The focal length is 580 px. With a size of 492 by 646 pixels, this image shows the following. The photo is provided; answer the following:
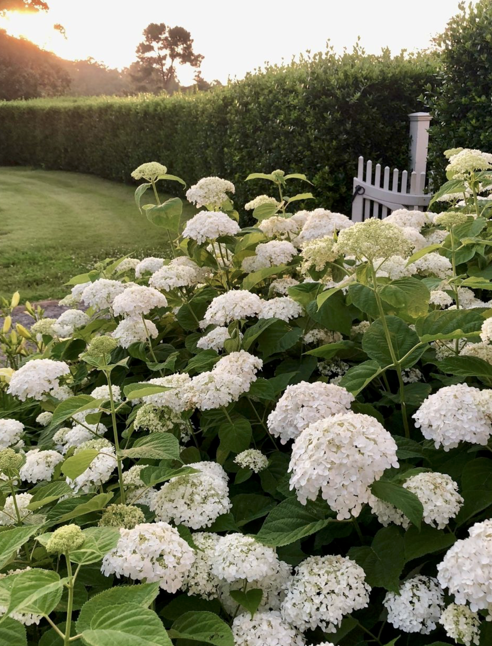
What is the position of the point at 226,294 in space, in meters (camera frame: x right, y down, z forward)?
(-0.07, -0.10, 1.99)

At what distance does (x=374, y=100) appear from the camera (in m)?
7.86

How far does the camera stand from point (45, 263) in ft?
35.9

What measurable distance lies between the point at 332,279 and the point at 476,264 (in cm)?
77

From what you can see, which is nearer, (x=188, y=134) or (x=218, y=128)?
(x=218, y=128)

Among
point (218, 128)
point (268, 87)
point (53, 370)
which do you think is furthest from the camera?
point (218, 128)

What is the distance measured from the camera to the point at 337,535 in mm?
1367

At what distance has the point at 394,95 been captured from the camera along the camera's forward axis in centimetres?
810

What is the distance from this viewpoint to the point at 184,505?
1.36 metres

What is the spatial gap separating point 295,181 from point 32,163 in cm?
1594

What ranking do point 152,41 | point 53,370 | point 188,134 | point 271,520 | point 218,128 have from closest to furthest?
point 271,520, point 53,370, point 218,128, point 188,134, point 152,41

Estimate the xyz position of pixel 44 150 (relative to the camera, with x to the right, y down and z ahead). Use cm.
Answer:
(-723, -616, 2059)

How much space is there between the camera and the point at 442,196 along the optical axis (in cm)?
272

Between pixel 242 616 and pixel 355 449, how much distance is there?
0.43 metres

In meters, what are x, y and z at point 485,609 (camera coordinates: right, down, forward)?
(0.43, 0.51, 1.05)

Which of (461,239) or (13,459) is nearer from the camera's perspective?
(13,459)

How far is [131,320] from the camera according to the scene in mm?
2103

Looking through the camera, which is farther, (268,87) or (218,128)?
(218,128)

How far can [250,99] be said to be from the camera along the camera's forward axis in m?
9.48

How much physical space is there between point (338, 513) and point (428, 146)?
6.11m

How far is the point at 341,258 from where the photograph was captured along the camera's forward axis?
6.71ft

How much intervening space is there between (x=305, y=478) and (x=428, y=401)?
1.30ft

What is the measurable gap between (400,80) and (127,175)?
36.5 feet
